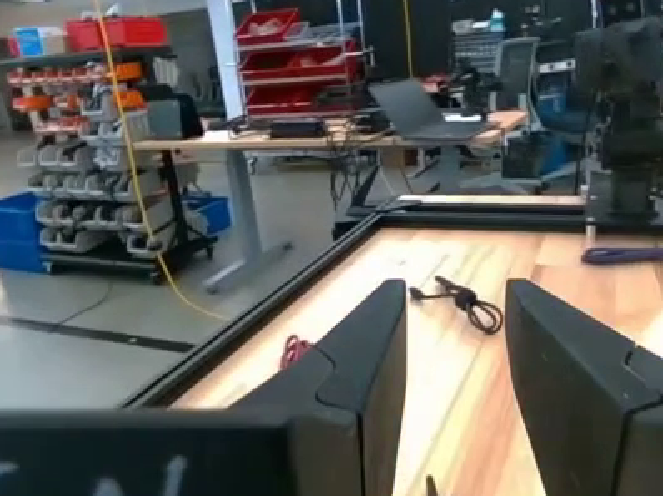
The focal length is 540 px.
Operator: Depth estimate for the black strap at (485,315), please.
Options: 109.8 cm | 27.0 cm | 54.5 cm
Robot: 54.5 cm
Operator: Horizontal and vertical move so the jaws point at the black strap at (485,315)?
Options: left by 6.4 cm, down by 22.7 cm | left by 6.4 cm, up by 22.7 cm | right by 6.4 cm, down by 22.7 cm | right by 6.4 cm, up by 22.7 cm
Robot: right by 6.4 cm, down by 22.7 cm
